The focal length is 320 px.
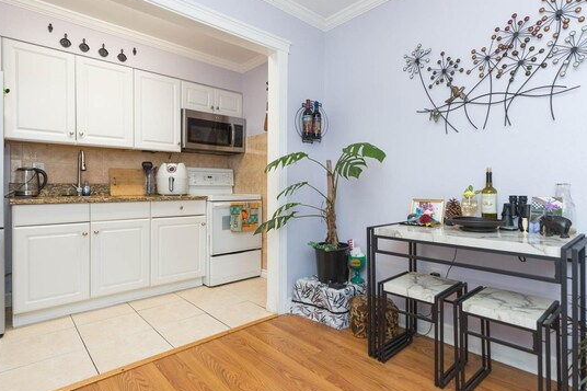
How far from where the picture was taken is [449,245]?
5.24 feet

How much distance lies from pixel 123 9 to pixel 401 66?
2308 millimetres

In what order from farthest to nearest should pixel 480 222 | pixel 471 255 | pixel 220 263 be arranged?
pixel 220 263 > pixel 471 255 > pixel 480 222

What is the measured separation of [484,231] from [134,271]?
8.67 feet

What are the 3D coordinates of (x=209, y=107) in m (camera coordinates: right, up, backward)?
(-0.96, 1.00, -3.58)

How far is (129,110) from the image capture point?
2980mm

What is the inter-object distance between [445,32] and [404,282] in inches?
64.8

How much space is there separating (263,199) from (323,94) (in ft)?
4.41

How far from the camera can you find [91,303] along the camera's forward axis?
256 cm

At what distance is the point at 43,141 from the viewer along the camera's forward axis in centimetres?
255

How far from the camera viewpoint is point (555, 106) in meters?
1.73

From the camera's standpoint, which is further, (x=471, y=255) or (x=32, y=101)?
(x=32, y=101)

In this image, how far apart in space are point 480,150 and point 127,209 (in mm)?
2703

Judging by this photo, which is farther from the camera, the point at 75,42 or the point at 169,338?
the point at 75,42

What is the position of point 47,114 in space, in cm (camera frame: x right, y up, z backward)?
(-202, 67, -253)

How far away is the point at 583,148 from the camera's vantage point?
1650mm

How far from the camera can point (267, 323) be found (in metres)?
2.36

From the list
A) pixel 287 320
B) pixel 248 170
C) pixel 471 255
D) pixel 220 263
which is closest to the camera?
pixel 471 255

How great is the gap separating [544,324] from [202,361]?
1.68 meters

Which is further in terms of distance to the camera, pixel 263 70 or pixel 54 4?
pixel 263 70

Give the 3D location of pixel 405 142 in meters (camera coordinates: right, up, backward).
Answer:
(0.81, 0.38, -2.32)

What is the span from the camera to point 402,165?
2.34m

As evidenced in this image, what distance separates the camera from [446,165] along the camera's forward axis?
2125mm
